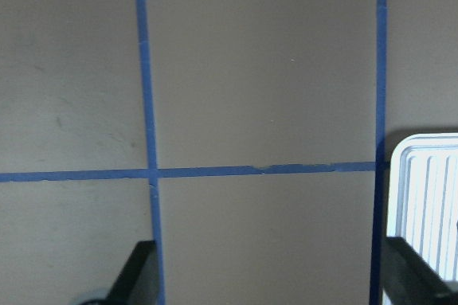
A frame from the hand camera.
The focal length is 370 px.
What about the ribbed metal tray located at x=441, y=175, within 20 inches of the jaw tips?
[A] No
[B] Yes
=> [B]
